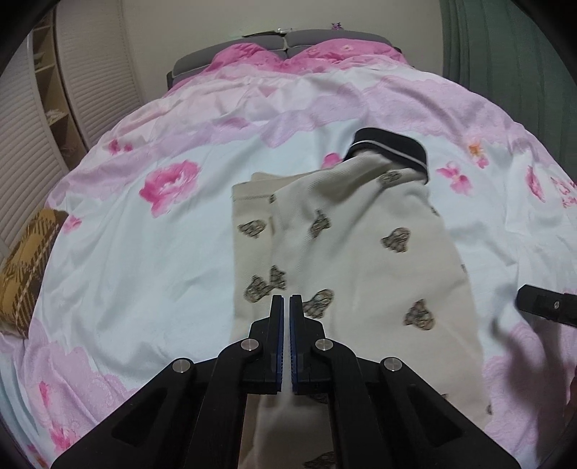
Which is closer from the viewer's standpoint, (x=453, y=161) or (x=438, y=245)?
(x=438, y=245)

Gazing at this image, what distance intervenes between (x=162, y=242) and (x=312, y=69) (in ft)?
2.83

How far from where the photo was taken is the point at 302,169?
8.82 inches

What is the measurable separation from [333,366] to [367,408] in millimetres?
21

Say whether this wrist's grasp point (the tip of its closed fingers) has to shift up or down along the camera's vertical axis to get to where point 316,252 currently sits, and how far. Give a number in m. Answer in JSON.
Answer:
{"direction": "up", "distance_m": 0.030}

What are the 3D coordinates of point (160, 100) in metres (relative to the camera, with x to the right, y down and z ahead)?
(-0.358, -0.415, 0.458)

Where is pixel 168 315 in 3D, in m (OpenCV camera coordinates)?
(-0.089, 0.053, 0.146)

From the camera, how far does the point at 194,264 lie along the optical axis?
0.17m

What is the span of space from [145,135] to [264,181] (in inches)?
15.54

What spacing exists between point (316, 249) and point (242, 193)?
93 millimetres

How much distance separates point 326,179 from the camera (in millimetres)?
148

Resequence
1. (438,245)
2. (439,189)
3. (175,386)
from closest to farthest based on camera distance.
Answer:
(175,386)
(438,245)
(439,189)

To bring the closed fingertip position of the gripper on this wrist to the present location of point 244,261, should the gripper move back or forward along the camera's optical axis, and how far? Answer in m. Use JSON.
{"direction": "forward", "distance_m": 0.031}

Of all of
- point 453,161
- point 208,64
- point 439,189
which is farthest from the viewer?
point 208,64

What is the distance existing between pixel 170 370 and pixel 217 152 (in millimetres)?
230

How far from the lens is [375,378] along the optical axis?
2.45 inches

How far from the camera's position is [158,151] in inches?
13.02

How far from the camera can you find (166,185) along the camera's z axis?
0.664ft

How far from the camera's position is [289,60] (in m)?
0.84

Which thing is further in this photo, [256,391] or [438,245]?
[438,245]

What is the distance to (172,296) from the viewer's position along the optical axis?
15.5cm

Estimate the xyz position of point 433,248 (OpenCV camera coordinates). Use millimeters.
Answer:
(102, 2, 130)

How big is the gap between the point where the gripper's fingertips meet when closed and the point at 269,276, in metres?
0.03

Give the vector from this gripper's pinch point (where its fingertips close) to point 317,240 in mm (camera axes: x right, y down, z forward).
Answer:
(21, -39, 18)

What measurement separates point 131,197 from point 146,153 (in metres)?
0.23

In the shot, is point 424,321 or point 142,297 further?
point 142,297

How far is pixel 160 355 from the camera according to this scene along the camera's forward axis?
12.8 centimetres
